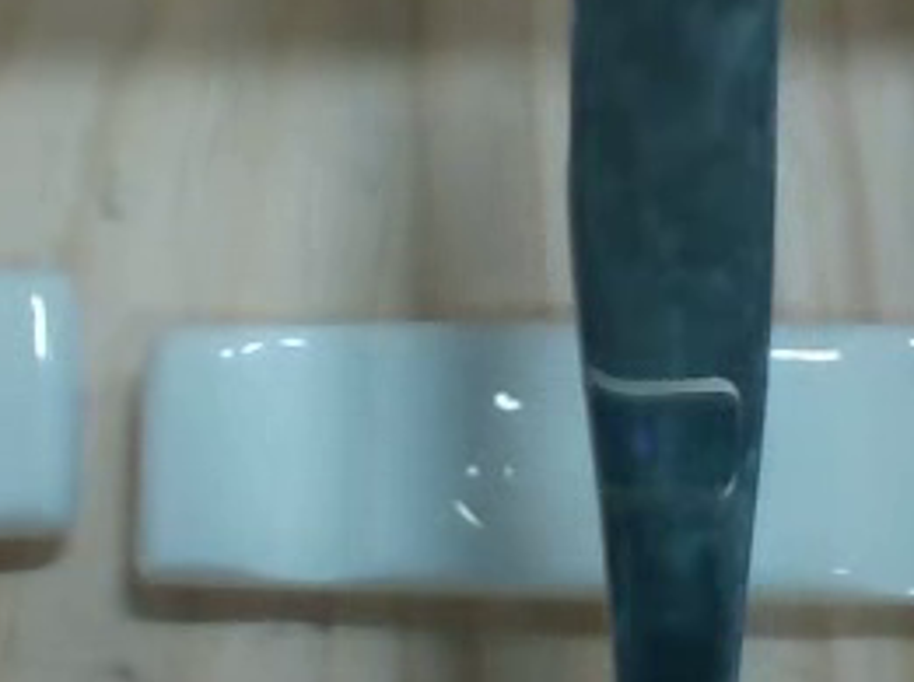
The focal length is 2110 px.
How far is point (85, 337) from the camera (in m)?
0.27
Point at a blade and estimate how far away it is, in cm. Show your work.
Location: (677, 8)
Edges: (571, 231), (771, 237)
Span in pixels = √((771 - 571)² + (237 - 231)²) = 200 px
Actual span ≈ 1.6 cm
Distance from the camera = focal length × actual span / span in pixels = 2110 × 1.6 / 200 = 16.9 cm
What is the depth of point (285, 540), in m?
0.26
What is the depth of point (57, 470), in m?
0.26
